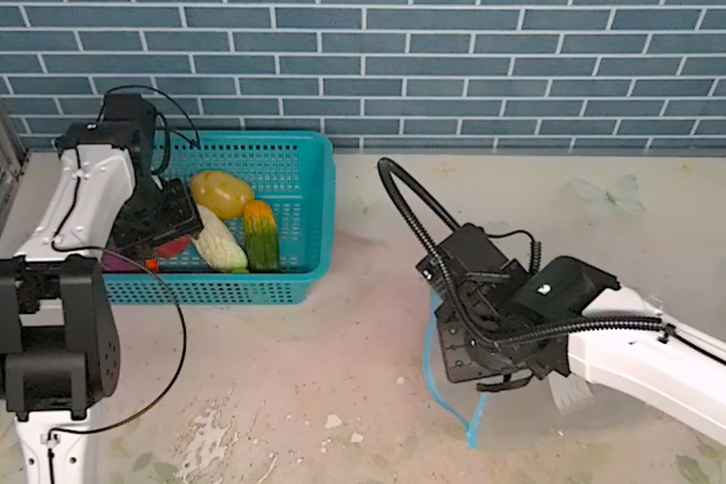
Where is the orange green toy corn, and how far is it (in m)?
(261, 229), 1.083 m
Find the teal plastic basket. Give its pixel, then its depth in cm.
(295, 172), 114.4 cm
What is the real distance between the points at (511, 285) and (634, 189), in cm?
63.4
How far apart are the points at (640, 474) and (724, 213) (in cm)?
46.4
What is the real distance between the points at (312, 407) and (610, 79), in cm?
64.3
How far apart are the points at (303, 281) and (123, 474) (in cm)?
30.6
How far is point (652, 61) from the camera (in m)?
1.138
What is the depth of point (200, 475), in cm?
90.7
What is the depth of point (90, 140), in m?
0.796
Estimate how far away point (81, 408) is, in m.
0.647
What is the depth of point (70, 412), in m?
0.647
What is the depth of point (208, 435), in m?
0.935
